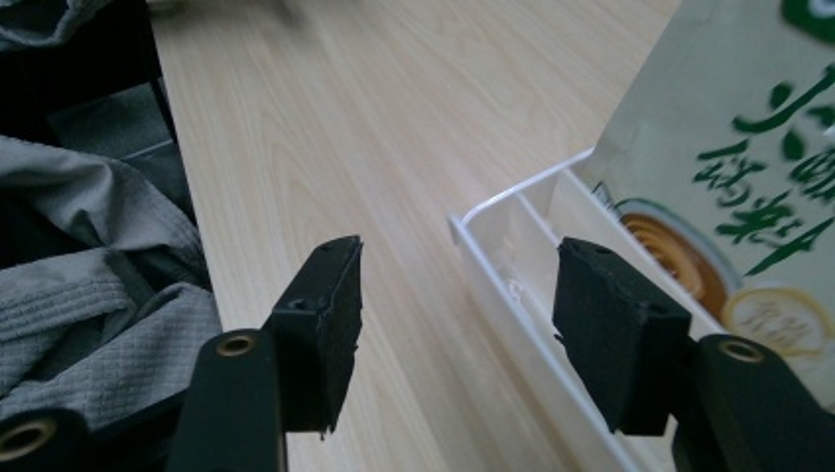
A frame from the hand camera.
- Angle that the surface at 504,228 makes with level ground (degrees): 86
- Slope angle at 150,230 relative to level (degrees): 20
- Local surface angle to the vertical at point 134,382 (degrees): 35
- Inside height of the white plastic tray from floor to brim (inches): 2.1
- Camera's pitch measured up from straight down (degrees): 33
